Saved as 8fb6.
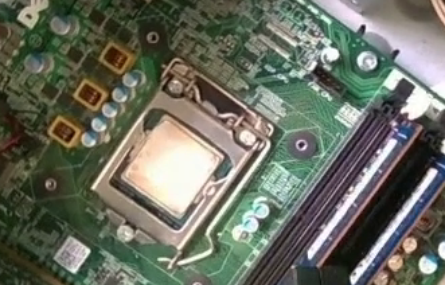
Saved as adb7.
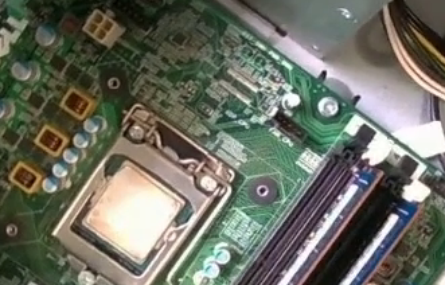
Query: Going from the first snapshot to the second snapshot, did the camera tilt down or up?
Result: up
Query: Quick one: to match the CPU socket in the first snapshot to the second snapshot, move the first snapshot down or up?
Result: down
